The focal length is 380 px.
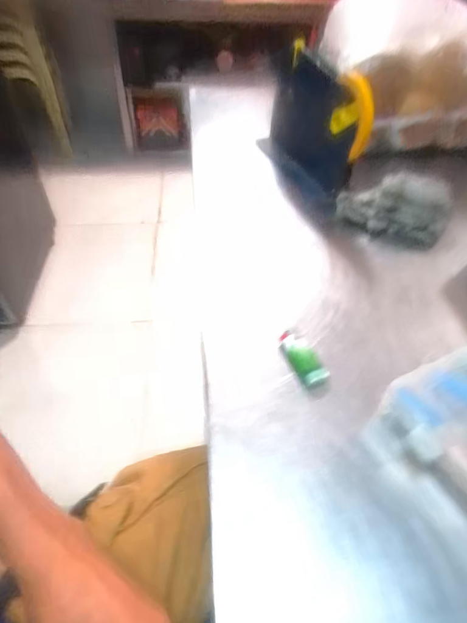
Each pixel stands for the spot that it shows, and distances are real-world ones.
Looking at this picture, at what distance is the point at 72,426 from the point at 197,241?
1050 millimetres

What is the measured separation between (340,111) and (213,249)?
137.9 centimetres

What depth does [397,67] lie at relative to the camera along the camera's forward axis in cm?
52.8

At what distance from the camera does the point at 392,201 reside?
46.4 cm

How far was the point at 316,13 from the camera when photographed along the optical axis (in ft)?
3.702

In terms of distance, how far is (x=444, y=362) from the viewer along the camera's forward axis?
306mm

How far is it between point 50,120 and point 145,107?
0.542m

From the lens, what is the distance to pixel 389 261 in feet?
1.440

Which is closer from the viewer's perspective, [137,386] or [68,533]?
[68,533]

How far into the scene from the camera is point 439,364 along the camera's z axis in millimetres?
306

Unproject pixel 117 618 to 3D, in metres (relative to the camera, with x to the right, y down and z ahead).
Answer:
(-0.070, 0.185, 0.230)

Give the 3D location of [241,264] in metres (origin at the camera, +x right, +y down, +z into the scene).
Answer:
(0.038, -0.231, 1.894)

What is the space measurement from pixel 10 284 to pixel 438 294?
167.8 centimetres

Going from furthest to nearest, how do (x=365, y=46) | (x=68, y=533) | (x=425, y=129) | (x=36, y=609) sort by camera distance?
(x=365, y=46), (x=425, y=129), (x=68, y=533), (x=36, y=609)

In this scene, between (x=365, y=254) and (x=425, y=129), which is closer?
(x=365, y=254)

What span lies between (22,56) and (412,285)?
67.73 inches

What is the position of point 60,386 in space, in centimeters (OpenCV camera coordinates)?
(-81.6, 35.1, 180.3)

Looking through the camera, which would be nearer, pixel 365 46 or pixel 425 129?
pixel 425 129

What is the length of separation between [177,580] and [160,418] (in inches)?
58.27

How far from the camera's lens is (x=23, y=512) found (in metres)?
0.267

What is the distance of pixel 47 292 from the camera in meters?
1.812

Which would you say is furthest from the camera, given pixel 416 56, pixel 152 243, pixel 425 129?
pixel 152 243

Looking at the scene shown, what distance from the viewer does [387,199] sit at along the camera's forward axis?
0.466 metres
